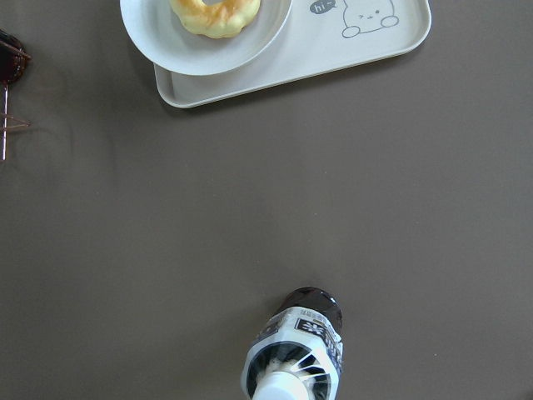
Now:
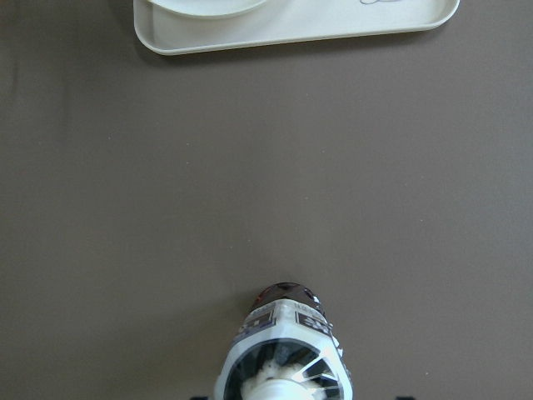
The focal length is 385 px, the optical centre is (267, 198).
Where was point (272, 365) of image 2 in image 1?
[275, 361]
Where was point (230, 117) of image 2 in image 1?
[244, 153]
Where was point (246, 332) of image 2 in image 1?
[259, 338]
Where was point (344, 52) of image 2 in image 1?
[334, 84]
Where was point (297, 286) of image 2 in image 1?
[314, 290]
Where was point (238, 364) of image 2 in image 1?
[253, 362]
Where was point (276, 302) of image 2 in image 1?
[287, 310]
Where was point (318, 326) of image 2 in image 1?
[314, 328]
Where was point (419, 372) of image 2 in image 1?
[428, 353]
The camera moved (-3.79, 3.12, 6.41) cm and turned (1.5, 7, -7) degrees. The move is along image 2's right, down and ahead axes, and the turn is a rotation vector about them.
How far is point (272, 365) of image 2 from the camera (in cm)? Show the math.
Same point in image 1: (275, 361)
Lens distortion: small
With the camera's turn undone = (275, 361) rotated by (-1.5, -7, 7) degrees = (207, 371)
Disparity in x = 207 - 272 = -65 px
Pixels from centre = 207 - 267 = -60 px
Depth = (focal length × move right - pixels from centre × move ahead) / disparity = (385 × (-3.79) - (-60) × 6.41) / (-65) = (-1459.15 - (-384.6)) / (-65) = -1074.55 / (-65) = 16.5 cm
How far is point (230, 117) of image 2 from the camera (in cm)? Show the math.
Same point in image 1: (244, 153)
Lens distortion: small
With the camera's turn undone = (244, 153) rotated by (-1.5, -7, 7) degrees = (202, 157)
Disparity in y = 157 - 117 = 40 px
Pixels from centre = 157 - 198 = -41 px
Depth = (focal length × move down - pixels from centre × move ahead) / disparity = (385 × 3.12 - (-41) × 6.41) / 40 = (1201.2 - (-262.81)) / 40 = 1464.01 / 40 = 36.6 cm
